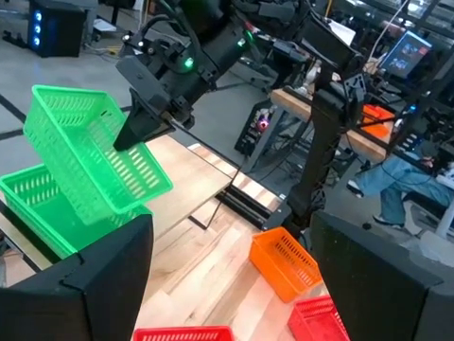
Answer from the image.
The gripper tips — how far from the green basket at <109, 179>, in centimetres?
About 31.6 cm.
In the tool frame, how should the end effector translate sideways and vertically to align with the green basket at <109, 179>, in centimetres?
Left: 13.3 cm, down: 8.7 cm.
